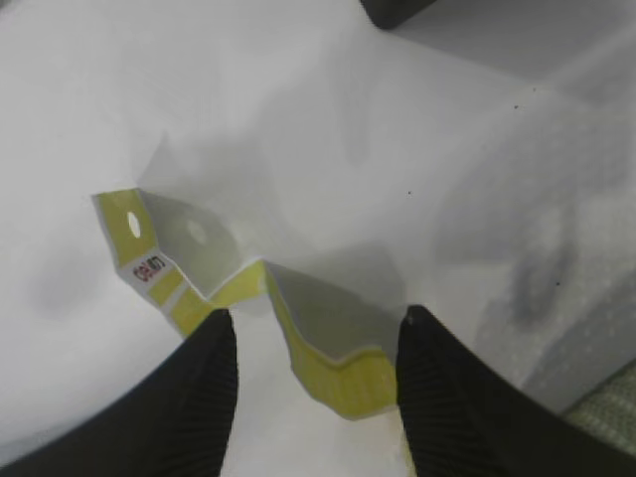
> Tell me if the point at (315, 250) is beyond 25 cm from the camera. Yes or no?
no
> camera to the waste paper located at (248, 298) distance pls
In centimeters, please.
16.5 cm
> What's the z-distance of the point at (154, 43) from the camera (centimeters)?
15.2 cm
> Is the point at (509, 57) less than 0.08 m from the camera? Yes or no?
no
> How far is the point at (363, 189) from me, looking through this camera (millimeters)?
165 mm
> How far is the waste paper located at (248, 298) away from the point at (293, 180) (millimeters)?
43 mm
